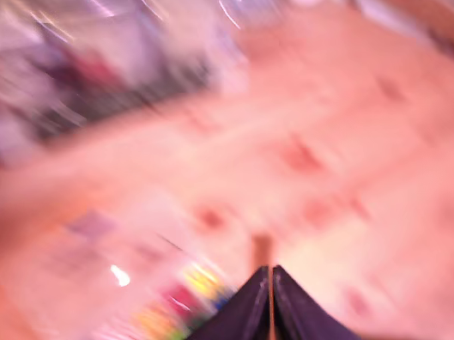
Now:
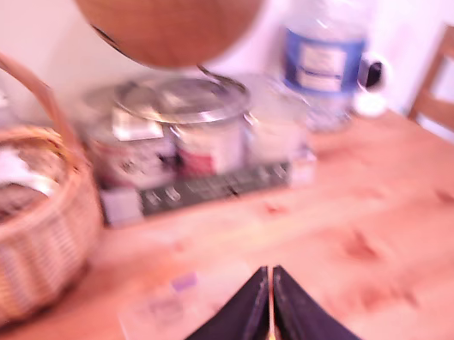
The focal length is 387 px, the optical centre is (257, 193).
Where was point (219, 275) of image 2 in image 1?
[143, 210]
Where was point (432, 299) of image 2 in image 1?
[383, 207]
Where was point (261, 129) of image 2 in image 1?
[174, 25]
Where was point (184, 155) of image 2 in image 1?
[78, 65]
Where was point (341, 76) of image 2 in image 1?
out of view
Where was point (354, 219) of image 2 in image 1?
[296, 128]
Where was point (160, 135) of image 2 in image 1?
[41, 41]
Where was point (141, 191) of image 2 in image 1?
[28, 118]
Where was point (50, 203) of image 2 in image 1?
out of view
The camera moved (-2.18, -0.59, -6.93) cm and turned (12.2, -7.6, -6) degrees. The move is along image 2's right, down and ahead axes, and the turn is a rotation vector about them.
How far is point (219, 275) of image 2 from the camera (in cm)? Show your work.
In image 1: (143, 210)
Lens distortion: small
Corrected for the turn = (143, 210) rotated by (-12.2, 7.6, 6) degrees = (189, 283)
Disparity in x = 189 - 219 = -30 px
Pixels from centre = 189 - 257 = -68 px
Depth = (focal length * move right - pixels from centre * move ahead) / disparity = (387 * (-2.18) - (-68) * (-6.93)) / (-30) = (-843.66 - 471.24) / (-30) = -1314.9 / (-30) = 43.8 cm
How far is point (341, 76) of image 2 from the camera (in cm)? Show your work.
In image 1: out of view, so can't triangulate
Depth: about 70.8 cm
